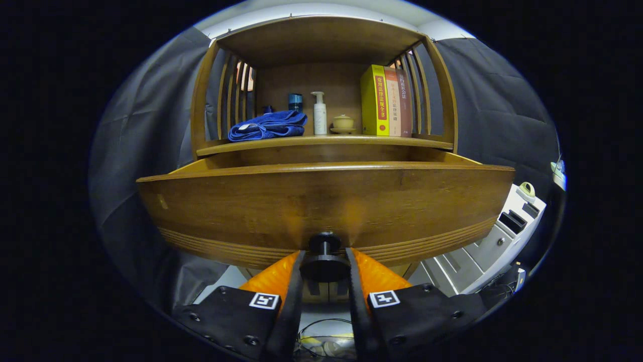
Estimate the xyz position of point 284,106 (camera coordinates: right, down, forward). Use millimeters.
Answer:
(-176, -377, 578)

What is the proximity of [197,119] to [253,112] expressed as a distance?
330mm

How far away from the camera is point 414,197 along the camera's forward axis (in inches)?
4.94

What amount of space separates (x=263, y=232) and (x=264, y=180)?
5.8 centimetres

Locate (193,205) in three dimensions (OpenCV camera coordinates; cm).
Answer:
(-13.7, 2.1, 12.6)

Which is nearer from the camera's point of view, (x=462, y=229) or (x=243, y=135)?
(x=462, y=229)

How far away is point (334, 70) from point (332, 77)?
0.043 m

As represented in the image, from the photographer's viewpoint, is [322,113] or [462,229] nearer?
[462,229]

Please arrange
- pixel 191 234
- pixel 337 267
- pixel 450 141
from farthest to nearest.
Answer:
1. pixel 450 141
2. pixel 191 234
3. pixel 337 267

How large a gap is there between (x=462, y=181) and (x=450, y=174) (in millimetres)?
24

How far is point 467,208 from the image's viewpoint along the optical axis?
0.137 m

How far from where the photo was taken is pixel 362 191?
121 millimetres

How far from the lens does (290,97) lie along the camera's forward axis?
533 mm

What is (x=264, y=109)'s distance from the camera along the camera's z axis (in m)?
0.566

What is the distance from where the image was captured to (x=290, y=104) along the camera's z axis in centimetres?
54.0

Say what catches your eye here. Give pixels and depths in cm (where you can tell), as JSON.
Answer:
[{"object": "small blue jar", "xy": [295, 101], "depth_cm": 53.5}, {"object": "countertop", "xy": [402, 142], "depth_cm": 27.4}, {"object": "folded blue towel", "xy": [269, 125]}, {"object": "wooden drawer", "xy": [322, 200], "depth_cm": 12.4}, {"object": "dark round knob", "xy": [324, 261], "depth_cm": 10.1}, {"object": "white pump bottle", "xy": [319, 113], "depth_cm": 55.8}]

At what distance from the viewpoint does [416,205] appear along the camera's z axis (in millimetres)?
129

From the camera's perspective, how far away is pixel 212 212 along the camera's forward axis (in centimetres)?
12.9
